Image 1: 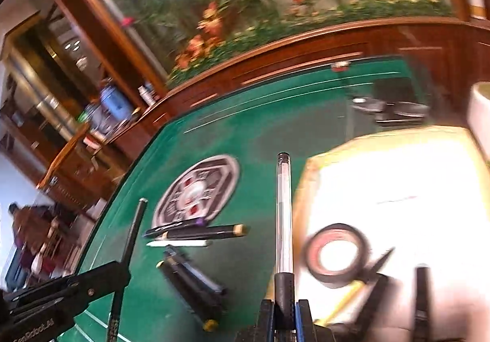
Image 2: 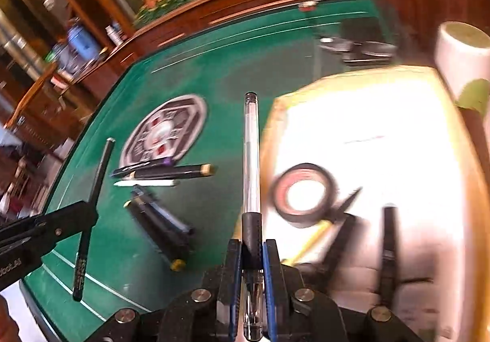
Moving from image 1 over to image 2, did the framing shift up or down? down
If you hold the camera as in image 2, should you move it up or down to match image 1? up
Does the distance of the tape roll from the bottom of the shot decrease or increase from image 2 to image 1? decrease
